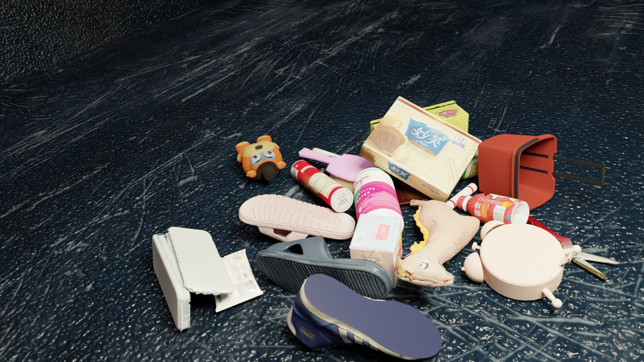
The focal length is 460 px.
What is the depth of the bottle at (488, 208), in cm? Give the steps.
Opposite edges: (456, 206), (529, 209)
Physical size parallel to the image plane ≈ 14.3 cm
Apparent size = √((529 - 456)² + (209 - 206)²) = 73 px
Distance = focal length · physical size / apparent size = 460 · 14.3 / 73 = 90.1 cm
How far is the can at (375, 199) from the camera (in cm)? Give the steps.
Opposite edges: (386, 173), (401, 231)
Physical size parallel to the image plane ≈ 12.4 cm
Apparent size = √((401 - 386)² + (231 - 173)²) = 60 px
Distance = focal length · physical size / apparent size = 460 · 12.4 / 60 = 95.1 cm
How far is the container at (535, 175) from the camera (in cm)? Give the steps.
Opposite edges: (477, 170), (604, 173)
Physical size parallel to the image plane ≈ 25.0 cm
Apparent size = √((604 - 477)² + (173 - 170)²) = 127 px
Distance = focal length · physical size / apparent size = 460 · 25.0 / 127 = 90.6 cm
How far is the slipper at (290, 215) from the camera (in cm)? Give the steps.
Opposite edges: (240, 206), (351, 237)
Physical size parallel to the image plane ≈ 23.9 cm
Apparent size = √((351 - 240)² + (237 - 206)²) = 115 px
Distance = focal length · physical size / apparent size = 460 · 23.9 / 115 = 95.6 cm
